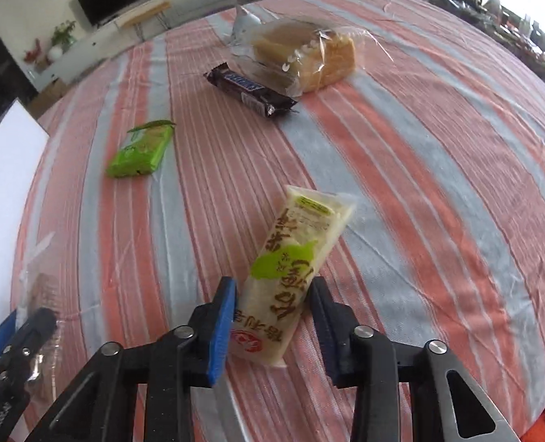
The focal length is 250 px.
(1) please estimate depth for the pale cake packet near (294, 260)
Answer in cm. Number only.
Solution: 11.7
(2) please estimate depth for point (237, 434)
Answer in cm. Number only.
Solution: 9.6
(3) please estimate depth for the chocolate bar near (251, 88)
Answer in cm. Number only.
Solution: 18.3
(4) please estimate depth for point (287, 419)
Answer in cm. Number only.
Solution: 9.8
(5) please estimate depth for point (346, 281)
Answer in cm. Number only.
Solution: 12.6
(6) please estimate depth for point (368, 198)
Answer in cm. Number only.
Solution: 14.5
